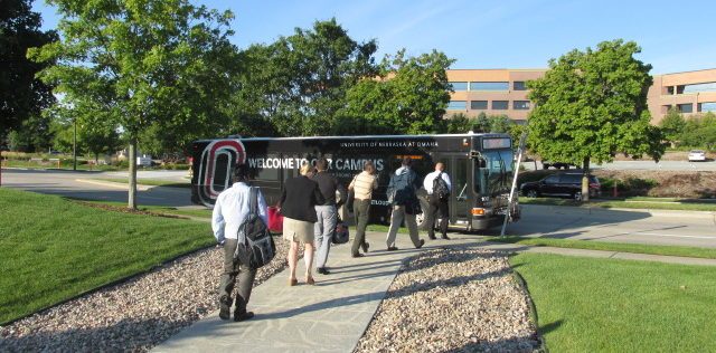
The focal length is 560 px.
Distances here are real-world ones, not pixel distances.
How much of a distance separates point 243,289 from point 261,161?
11489mm

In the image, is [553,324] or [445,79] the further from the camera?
[445,79]

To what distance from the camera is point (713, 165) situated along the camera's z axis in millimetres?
47406

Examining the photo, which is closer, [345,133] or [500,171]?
[500,171]

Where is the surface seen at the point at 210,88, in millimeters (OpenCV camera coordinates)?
(-4116, -2457, 15766)

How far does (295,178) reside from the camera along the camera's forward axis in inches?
284

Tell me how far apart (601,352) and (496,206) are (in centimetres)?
941

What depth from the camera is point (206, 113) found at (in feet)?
50.9

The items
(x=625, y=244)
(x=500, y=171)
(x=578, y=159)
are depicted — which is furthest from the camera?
(x=578, y=159)

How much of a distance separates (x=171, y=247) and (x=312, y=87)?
2388 cm

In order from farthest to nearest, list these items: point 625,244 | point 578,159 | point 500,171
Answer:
point 578,159
point 500,171
point 625,244

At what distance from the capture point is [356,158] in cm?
1547

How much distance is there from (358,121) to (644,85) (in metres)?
12.5

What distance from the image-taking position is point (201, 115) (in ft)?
49.6

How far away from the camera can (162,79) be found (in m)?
15.0

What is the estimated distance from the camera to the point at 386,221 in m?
15.1

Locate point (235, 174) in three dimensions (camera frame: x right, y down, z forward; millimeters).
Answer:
(-1343, -18, 6176)

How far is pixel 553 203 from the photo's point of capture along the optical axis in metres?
24.4

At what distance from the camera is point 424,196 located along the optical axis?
13.3 m

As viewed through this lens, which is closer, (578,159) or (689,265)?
(689,265)

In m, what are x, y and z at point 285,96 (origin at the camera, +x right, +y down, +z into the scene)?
(-4.16, -4.61, 32.50)

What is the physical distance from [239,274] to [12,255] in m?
3.98

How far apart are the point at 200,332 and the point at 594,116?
21.2m
